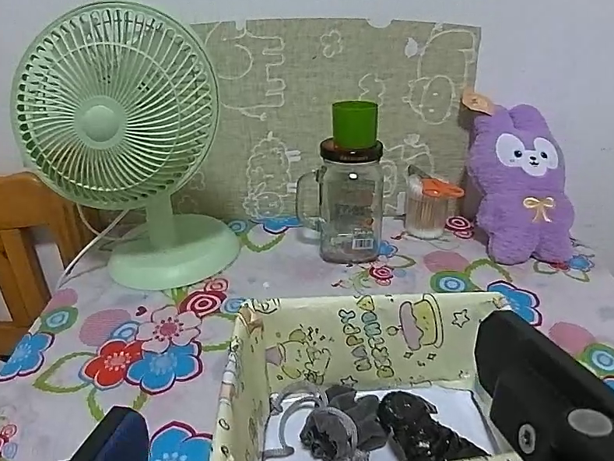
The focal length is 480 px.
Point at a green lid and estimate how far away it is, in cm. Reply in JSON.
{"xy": [354, 118], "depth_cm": 50.2}
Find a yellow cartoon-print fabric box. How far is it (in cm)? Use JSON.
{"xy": [398, 340], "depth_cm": 35.4}
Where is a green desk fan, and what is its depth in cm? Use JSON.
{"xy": [116, 87], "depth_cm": 36.9}
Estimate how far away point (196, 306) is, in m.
0.503
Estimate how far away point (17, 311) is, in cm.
71.6
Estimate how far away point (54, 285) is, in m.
0.718
